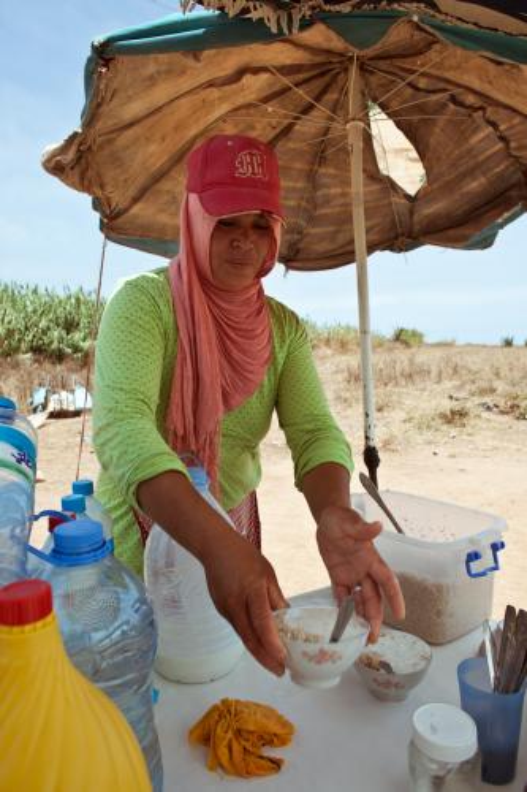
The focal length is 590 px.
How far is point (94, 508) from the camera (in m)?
1.26
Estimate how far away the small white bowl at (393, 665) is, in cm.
106.4
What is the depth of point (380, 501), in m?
1.38
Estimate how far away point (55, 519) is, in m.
0.99
